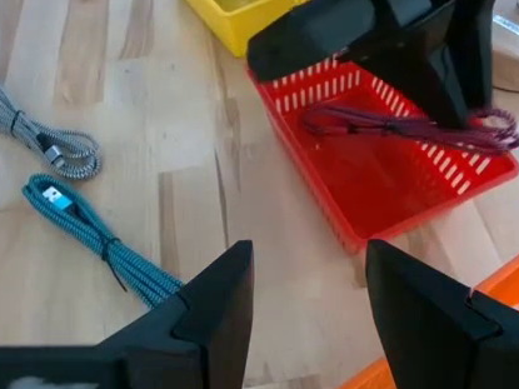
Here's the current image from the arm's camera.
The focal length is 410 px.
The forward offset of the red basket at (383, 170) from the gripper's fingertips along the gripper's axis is 7 in.
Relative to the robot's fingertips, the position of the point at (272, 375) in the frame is lower.
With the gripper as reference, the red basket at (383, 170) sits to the right.
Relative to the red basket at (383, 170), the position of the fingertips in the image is lower.
